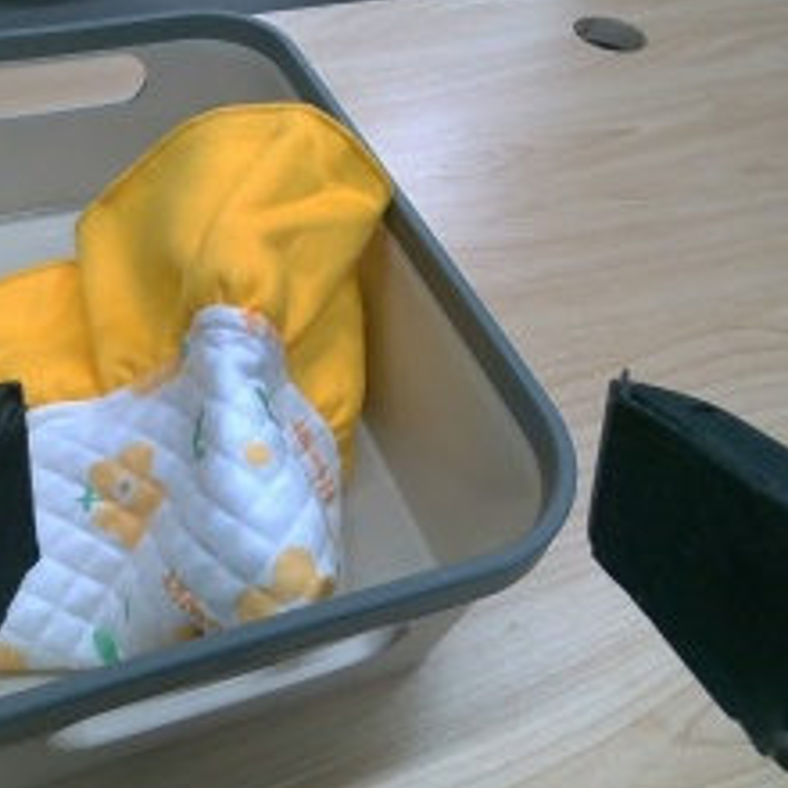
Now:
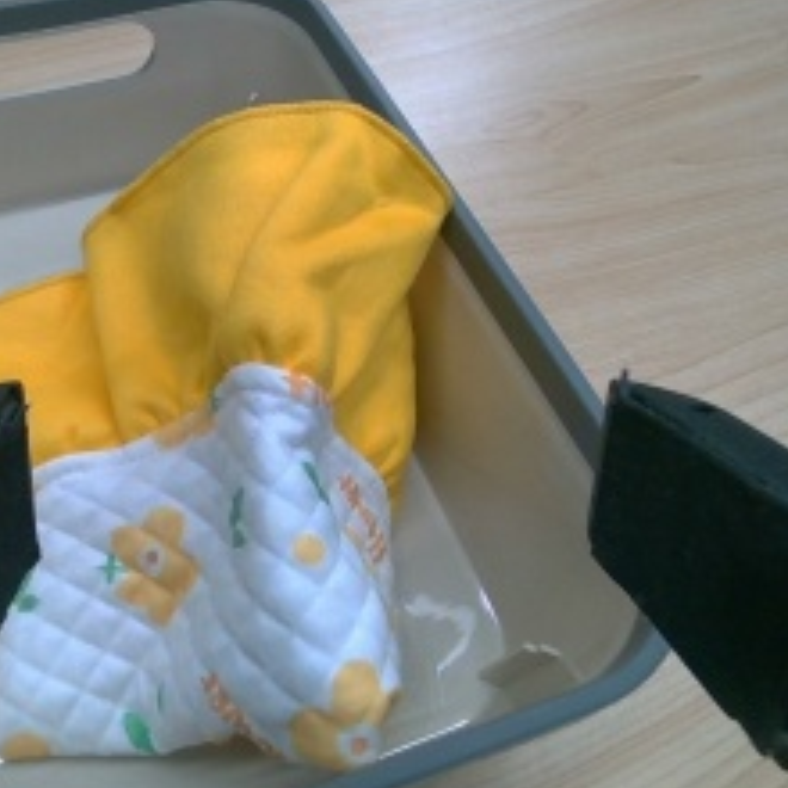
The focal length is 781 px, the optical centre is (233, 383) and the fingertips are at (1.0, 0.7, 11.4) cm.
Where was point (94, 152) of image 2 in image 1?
[89, 169]
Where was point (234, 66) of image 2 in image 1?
[214, 95]
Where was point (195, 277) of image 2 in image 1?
[169, 244]
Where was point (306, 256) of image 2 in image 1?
[263, 220]
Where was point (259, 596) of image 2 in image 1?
[214, 495]
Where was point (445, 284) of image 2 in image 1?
[392, 270]
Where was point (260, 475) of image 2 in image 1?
[217, 394]
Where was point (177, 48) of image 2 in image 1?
[166, 79]
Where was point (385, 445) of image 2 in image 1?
[334, 401]
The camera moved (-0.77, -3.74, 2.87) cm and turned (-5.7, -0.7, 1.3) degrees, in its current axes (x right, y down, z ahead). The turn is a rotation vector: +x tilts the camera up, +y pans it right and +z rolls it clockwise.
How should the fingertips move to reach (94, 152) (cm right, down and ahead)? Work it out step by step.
Match in image 1: (89, 169)
Lens distortion: small
With the camera's turn undone = (89, 169) rotated by (5.7, 0.7, -1.3) degrees = (88, 87)
Shift in y = 87 - 152 = -65 px
Pixels from centre = 87 - 383 = -296 px
Depth = (focal length * move down - pixels from centre * move ahead) / shift = (781 * (-3.74) - (-296) * 2.87) / (-65) = (-2920.94 - (-849.52)) / (-65) = -2071.42 / (-65) = 31.9 cm
Right of the camera = (x - centre x) * depth / focal length = (94 - 233) * 31.9 / 781 = -5.7 cm
Down from the camera = (y - centre y) * depth / focal length = (152 - 383) * 31.9 / 781 = -9.4 cm
From the fingertips = (right, down, depth) - fingertips = (-5.7, -9.4, 31.9) - (1.0, 0.7, 11.4) = (-6.7, -10.1, 20.5) cm
Between the fingers? no
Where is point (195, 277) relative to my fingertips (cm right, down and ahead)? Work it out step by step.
Match in image 1: (169, 244)
Lens distortion: small
With the camera's turn undone = (169, 244) rotated by (5.7, 0.7, -1.3) degrees = (173, 164)
Shift in y = 164 - 277 = -113 px
Pixels from centre = 164 - 383 = -219 px
Depth = (focal length * move down - pixels from centre * move ahead) / shift = (781 * (-3.74) - (-219) * 2.87) / (-113) = (-2920.94 - (-628.53)) / (-113) = -2292.41 / (-113) = 20.3 cm
Right of the camera = (x - centre x) * depth / focal length = (195 - 233) * 20.3 / 781 = -1.0 cm
Down from the camera = (y - centre y) * depth / focal length = (277 - 383) * 20.3 / 781 = -2.8 cm
From the fingertips = (right, down, depth) - fingertips = (-1.0, -2.8, 20.3) - (1.0, 0.7, 11.4) = (-2.0, -3.5, 8.9) cm
Between the fingers? no
